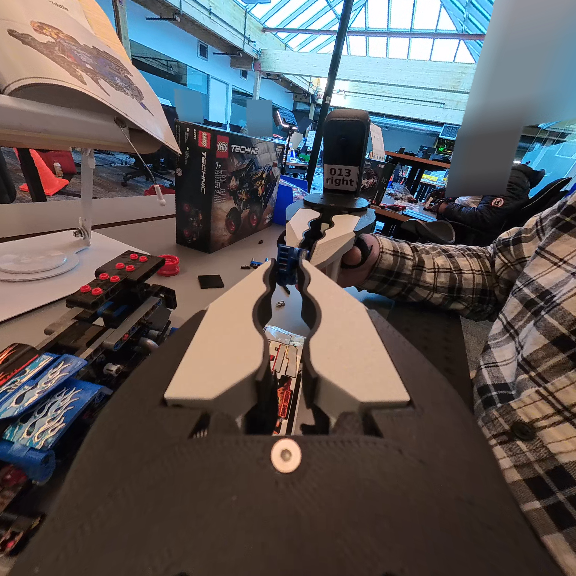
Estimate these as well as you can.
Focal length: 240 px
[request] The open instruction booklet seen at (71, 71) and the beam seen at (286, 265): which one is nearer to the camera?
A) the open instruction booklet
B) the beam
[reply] B)
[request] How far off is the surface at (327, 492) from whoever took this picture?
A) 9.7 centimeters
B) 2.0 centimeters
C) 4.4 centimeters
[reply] C)
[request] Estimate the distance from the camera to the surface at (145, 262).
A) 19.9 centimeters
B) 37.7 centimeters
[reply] A)
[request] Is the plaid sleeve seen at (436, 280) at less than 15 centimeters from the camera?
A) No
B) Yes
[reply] A)
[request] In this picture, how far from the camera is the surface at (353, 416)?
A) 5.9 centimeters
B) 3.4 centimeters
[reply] A)
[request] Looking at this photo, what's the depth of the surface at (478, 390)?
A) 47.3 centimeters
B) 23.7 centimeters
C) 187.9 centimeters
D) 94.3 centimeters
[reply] B)
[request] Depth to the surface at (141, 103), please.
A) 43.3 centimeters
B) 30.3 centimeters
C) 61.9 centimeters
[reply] B)
